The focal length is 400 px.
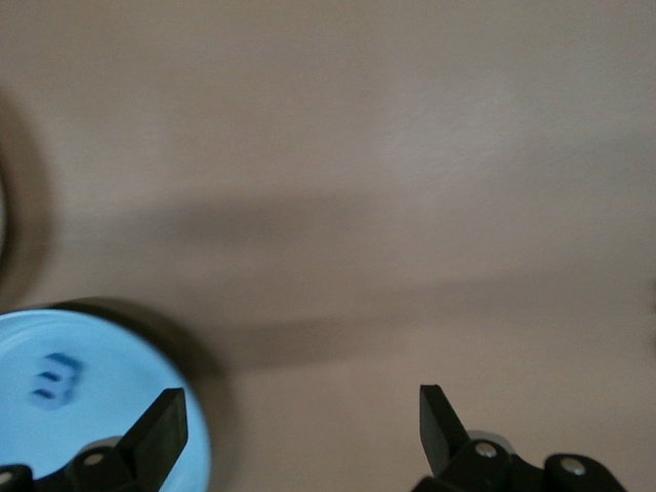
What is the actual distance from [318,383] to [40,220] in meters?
0.216

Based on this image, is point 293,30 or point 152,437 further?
point 293,30

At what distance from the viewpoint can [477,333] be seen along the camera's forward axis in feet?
0.890

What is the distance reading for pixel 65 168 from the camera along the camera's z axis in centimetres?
25.3

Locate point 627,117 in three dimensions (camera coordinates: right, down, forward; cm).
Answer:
(18.8, -8.2, 24.8)

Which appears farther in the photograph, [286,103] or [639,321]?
[639,321]

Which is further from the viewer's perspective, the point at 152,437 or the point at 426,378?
the point at 426,378

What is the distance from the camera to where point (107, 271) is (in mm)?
266

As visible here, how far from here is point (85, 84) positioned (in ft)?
0.805

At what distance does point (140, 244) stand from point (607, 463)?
365 millimetres

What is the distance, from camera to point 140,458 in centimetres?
11.4

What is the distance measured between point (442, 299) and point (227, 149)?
0.173m

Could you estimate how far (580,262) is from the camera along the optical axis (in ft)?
0.862

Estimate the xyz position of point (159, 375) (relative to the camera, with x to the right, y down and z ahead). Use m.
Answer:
(-0.117, 0.088, 0.271)

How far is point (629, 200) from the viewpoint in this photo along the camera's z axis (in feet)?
0.840

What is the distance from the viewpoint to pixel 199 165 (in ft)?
0.835

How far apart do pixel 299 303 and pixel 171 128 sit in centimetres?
14.0
